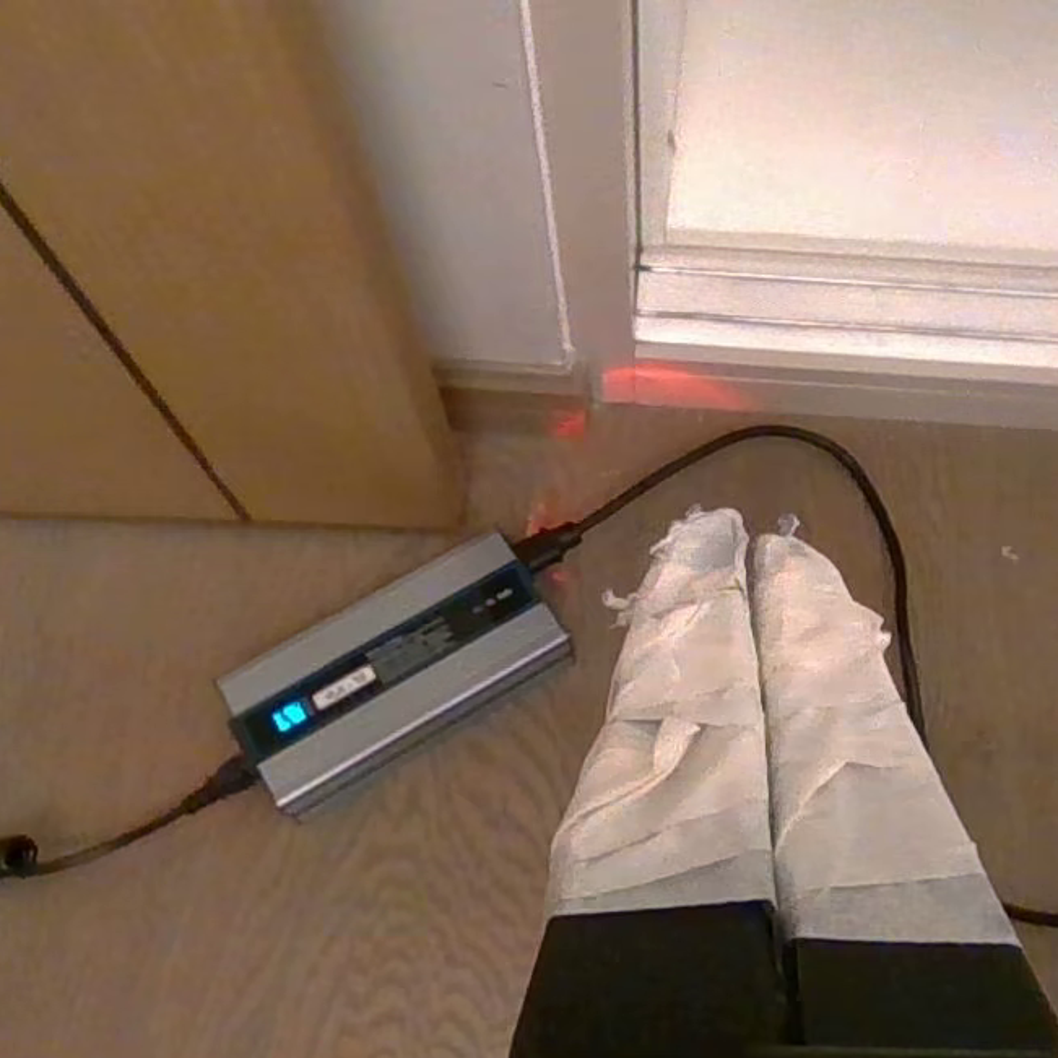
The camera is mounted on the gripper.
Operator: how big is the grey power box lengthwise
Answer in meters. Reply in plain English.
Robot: Lengthwise, the grey power box comes in at around 0.216 m.
